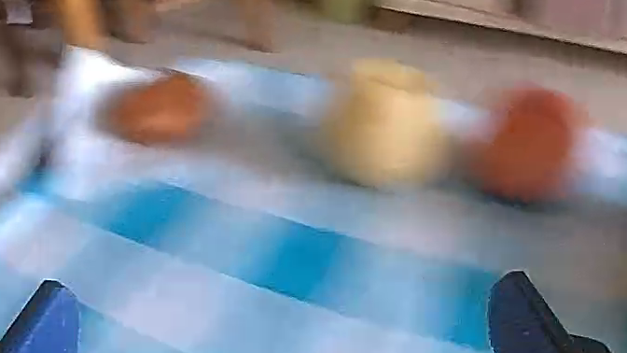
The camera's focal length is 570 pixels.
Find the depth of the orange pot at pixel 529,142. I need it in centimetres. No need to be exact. 32 cm
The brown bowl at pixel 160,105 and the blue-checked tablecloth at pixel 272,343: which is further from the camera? the brown bowl
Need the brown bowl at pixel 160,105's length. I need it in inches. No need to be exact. 3 in
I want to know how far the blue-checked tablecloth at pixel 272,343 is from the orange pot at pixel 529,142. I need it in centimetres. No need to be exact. 19 cm
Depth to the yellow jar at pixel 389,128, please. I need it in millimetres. 337 mm
